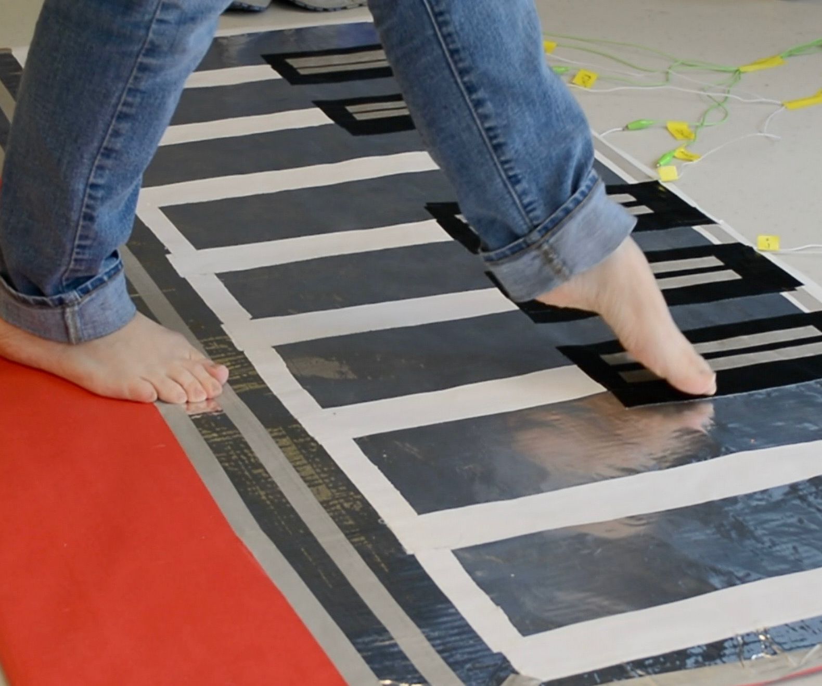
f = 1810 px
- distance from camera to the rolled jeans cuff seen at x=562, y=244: 2.02 m
